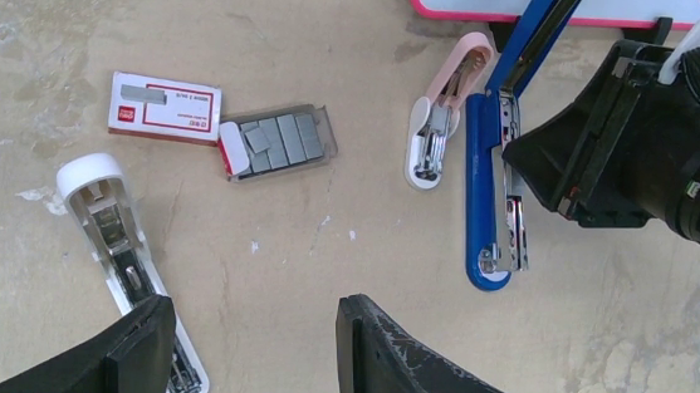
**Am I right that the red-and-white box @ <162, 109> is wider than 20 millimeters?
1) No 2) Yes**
2

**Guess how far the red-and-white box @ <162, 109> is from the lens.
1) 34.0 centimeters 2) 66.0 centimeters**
1

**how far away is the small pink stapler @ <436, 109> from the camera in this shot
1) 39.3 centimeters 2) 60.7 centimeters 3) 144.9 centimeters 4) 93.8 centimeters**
1

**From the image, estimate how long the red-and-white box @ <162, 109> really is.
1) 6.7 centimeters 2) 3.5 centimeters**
1

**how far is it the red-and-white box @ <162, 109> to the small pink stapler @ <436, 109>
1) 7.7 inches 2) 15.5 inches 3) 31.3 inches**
1

